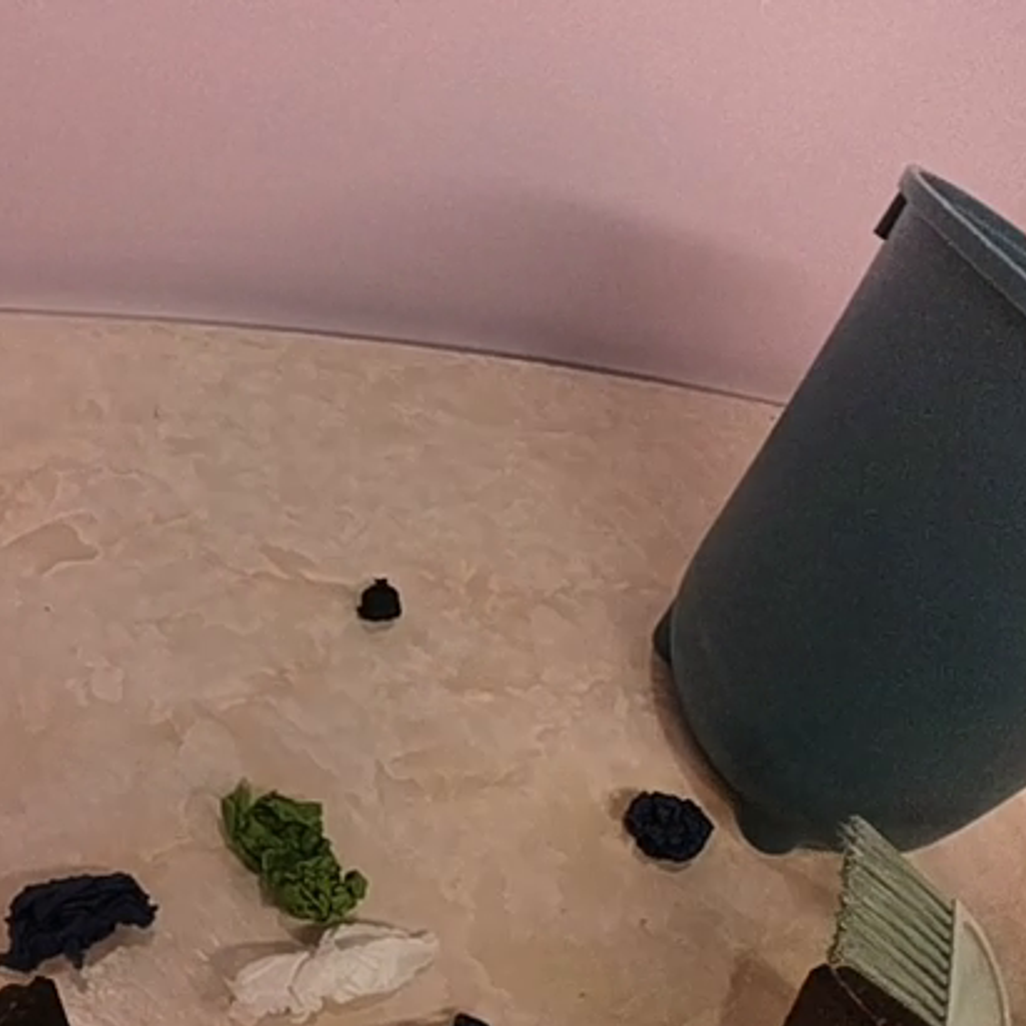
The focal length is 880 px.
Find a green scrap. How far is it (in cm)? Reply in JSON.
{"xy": [273, 830], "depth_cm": 31.8}
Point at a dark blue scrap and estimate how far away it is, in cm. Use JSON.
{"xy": [61, 917], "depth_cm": 25.7}
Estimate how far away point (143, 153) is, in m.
0.46
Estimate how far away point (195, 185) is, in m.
0.48
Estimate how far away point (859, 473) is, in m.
0.30
